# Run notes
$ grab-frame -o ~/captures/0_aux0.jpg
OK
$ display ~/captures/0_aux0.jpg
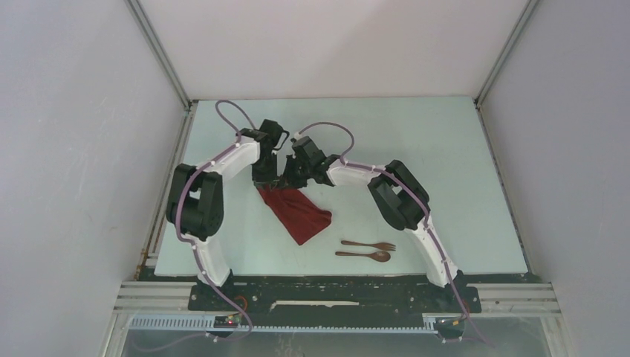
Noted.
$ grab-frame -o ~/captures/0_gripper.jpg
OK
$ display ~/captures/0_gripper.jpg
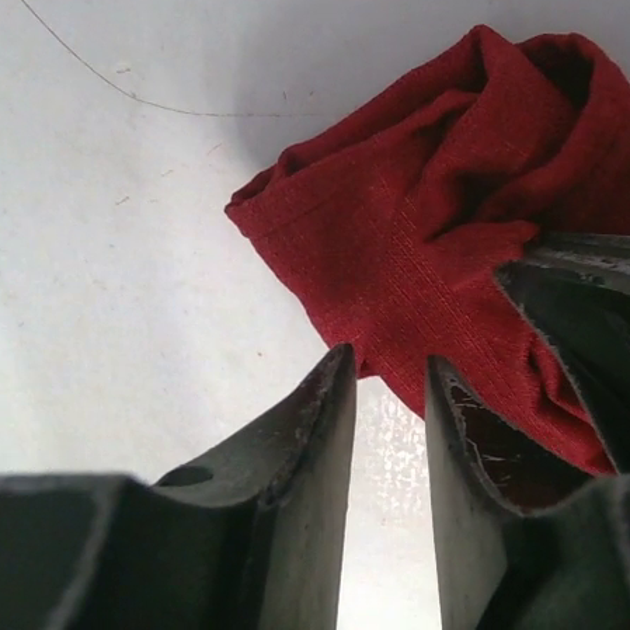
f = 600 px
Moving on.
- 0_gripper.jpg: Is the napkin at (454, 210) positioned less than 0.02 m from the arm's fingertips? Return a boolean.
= False
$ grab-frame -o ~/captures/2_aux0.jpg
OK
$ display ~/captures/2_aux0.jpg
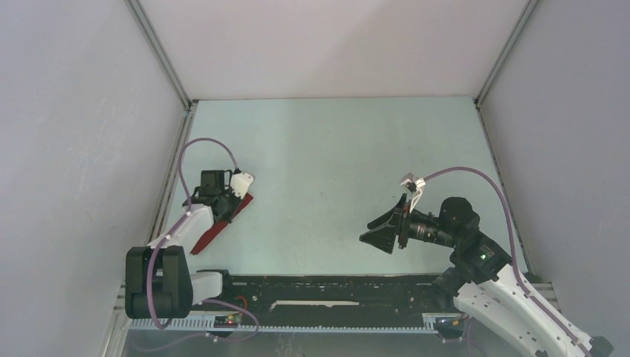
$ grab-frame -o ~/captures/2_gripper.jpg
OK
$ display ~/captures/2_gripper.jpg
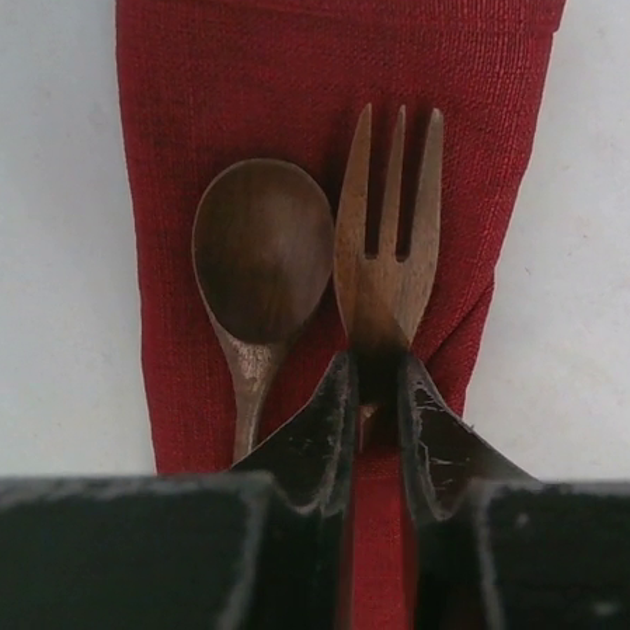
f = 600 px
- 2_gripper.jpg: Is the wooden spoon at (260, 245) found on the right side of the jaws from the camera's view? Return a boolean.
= False
